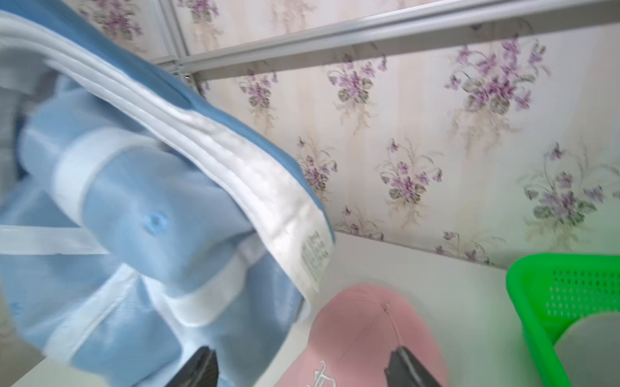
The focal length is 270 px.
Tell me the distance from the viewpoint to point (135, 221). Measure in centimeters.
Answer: Close to 9.3 cm.
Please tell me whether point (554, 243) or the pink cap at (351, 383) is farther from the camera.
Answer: That's point (554, 243).
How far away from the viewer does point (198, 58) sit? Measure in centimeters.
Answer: 60.1 cm.
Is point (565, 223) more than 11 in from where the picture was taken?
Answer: yes
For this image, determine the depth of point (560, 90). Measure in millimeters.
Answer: Roughly 386 mm from the viewpoint.
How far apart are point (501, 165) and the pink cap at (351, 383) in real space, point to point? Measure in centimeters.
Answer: Roughly 39.7 cm in a straight line.
